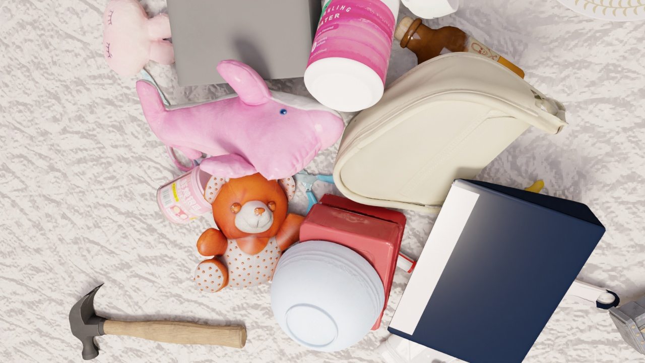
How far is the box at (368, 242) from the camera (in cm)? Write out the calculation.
Edges: (300, 233), (397, 259)
Real size across the view ~ 13.7 cm
Size in the image = sqrt((397 - 300)**2 + (259 - 233)**2) = 100 px
Focal length ~ 460 px
Distance from the camera = focal length * real size / size in the image = 460 * 13.7 / 100 = 63.0 cm
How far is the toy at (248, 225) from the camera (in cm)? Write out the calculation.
Edges: (248, 175), (248, 286)
Real size across the view ~ 15.6 cm
Size in the image = 286 - 175 = 111 px
Distance from the camera = focal length * real size / size in the image = 460 * 15.6 / 111 = 64.6 cm
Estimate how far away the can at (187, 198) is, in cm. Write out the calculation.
Edges: (158, 205), (210, 175)
Real size across the view ~ 8.8 cm
Size in the image = sqrt((210 - 158)**2 + (205 - 175)**2) = 60 px
Distance from the camera = focal length * real size / size in the image = 460 * 8.8 / 60 = 67.5 cm
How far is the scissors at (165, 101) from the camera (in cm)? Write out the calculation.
Edges: (140, 72), (199, 164)
Real size across the view ~ 16.3 cm
Size in the image = sqrt((199 - 140)**2 + (164 - 72)**2) = 109 px
Distance from the camera = focal length * real size / size in the image = 460 * 16.3 / 109 = 68.8 cm
